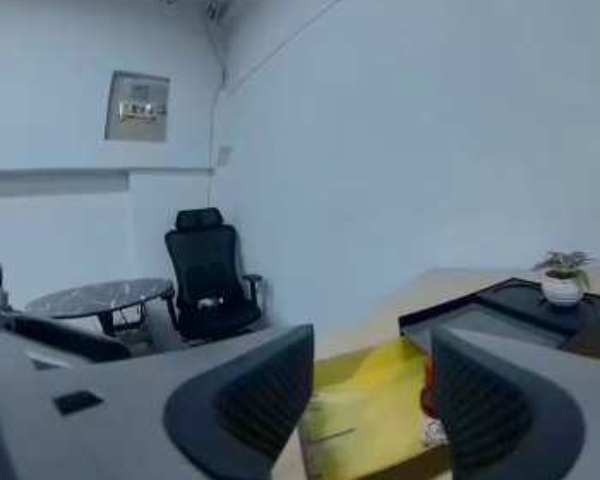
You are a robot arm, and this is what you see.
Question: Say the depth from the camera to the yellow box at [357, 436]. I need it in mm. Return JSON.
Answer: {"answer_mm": 261}

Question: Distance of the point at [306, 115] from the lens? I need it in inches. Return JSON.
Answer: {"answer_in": 52.6}

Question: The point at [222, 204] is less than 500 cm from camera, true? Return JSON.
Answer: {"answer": true}

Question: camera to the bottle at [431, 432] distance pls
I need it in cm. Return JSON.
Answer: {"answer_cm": 18.9}

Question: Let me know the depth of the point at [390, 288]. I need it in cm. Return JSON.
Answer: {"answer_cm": 108.3}

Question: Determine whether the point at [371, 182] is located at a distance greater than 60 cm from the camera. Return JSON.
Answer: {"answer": true}

